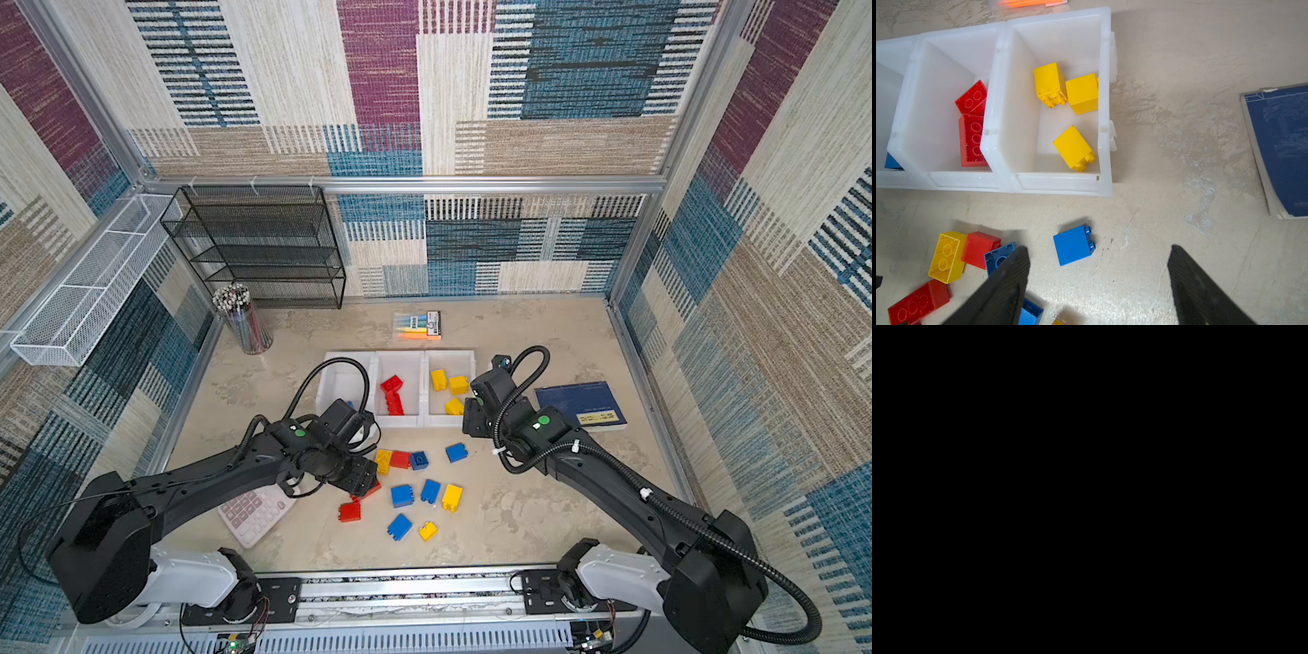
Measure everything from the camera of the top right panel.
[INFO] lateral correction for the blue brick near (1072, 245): left: 2.8 cm
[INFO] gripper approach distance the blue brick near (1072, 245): 9.1 cm
